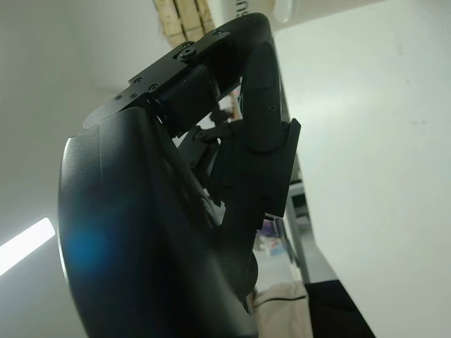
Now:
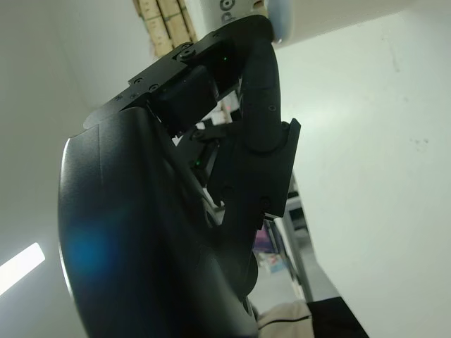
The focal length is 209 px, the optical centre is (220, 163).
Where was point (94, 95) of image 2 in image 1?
[101, 76]
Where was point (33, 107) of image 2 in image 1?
[41, 86]
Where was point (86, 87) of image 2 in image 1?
[93, 67]
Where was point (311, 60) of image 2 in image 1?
[319, 43]
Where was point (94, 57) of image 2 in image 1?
[102, 36]
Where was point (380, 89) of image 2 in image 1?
[383, 72]
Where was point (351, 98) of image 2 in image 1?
[356, 82]
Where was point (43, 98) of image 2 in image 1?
[51, 78]
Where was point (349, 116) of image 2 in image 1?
[353, 100]
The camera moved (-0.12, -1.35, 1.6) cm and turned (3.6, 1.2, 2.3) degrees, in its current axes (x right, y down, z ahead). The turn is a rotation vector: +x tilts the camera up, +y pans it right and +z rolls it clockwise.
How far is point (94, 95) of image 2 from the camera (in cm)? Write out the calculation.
Same point in image 1: (101, 76)
Lens distortion: small
Without the rotation = (101, 76) rotated by (-3.6, -1.2, -2.3) degrees = (95, 95)
Disparity in x = 95 - 94 = 1 px, too small to triangulate
Depth ≈ 263.3 cm
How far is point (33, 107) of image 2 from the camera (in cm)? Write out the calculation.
Same point in image 1: (41, 86)
Lens distortion: small
Without the rotation = (41, 86) rotated by (-3.6, -1.2, -2.3) degrees = (34, 107)
Disparity in x = 34 - 33 = 1 px, too small to triangulate
Depth ≈ 210.7 cm
